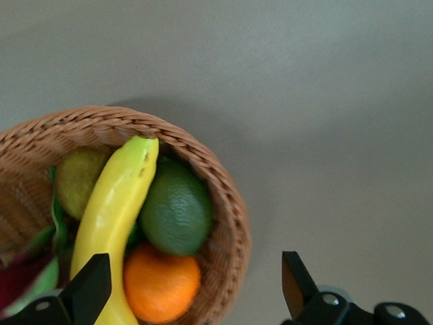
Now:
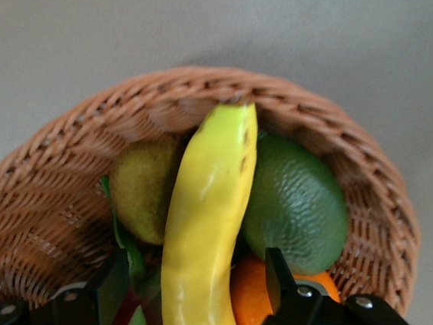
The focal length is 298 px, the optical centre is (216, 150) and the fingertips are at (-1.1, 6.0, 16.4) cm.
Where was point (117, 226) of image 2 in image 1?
[53, 202]
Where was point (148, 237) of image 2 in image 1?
[75, 212]
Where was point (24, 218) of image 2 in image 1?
out of view
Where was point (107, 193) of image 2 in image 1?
[52, 178]
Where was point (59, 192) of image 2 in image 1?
[15, 171]
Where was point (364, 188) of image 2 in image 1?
[223, 205]
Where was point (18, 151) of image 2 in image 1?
out of view
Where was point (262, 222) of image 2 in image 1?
[151, 212]
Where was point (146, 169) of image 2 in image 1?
[84, 165]
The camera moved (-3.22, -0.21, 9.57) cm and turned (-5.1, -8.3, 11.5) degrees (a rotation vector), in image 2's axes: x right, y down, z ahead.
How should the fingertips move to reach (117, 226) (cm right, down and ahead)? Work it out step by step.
Match in image 1: (53, 202)
Lens distortion: small
With the camera's turn undone = (53, 202) rotated by (5.1, 8.3, -11.5) degrees = (117, 198)
Parallax in y = 198 - 226 = -28 px
Pixels from centre = 198 - 150 = 48 px
Depth = (focal length · move down - pixels from centre · move ahead) / parallax = (298 · (-0.21) - 48 · 9.57) / (-28) = (-62.58 - 459.36) / (-28) = -521.94 / (-28) = 18.6 cm
Right of the camera = (x - centre x) · depth / focal length = (117 - 216) · 18.6 / 298 = -6.2 cm
Down from the camera = (y - centre y) · depth / focal length = (226 - 150) · 18.6 / 298 = 4.7 cm
Offset = (right, down, depth) - fingertips = (-6.2, 4.7, 18.6) - (-1.1, 6.0, 16.4) = (-5.1, -1.3, 2.2) cm
Between the fingers? no
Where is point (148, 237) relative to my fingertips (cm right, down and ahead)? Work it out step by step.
Match in image 1: (75, 212)
Lens distortion: small
With the camera's turn undone = (75, 212) rotated by (5.1, 8.3, -11.5) degrees = (138, 203)
Parallax in y = 203 - 237 = -34 px
Pixels from centre = 203 - 150 = 53 px
Depth = (focal length · move down - pixels from centre · move ahead) / parallax = (298 · (-0.21) - 53 · 9.57) / (-34) = (-62.58 - 507.21) / (-34) = -569.79 / (-34) = 16.8 cm
Right of the camera = (x - centre x) · depth / focal length = (148 - 216) · 16.8 / 298 = -3.8 cm
Down from the camera = (y - centre y) · depth / focal length = (237 - 150) · 16.8 / 298 = 4.9 cm
Offset = (right, down, depth) - fingertips = (-3.8, 4.9, 16.8) - (-1.1, 6.0, 16.4) = (-2.7, -1.1, 0.4) cm
Between the fingers? maybe
